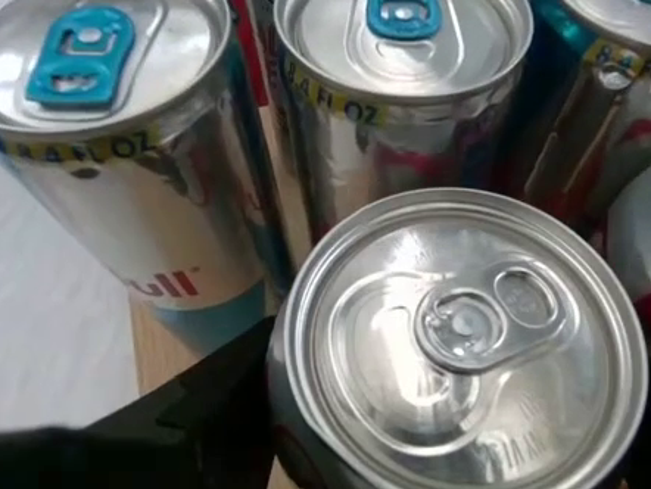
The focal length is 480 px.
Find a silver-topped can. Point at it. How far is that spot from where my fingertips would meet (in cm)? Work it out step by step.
Where the fingertips would meet: pixel (433, 346), depth ≈ 10.9 cm
Silver-topped can: pixel (458, 358), depth ≈ 7.4 cm
Ahead = object depth - fingertip depth = 7.4 - 10.9 = -3.5 cm
Right of the fingertips ≈ 0.1 cm
Down from the fingertips ≈ -0.4 cm
Distance = √(ahead² + right² + down²) = √((-3.5)² + 0.1² + (-0.4)²) = 3.5 cm
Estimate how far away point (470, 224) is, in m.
0.09
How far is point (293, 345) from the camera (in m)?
0.07
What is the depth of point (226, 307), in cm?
13.9
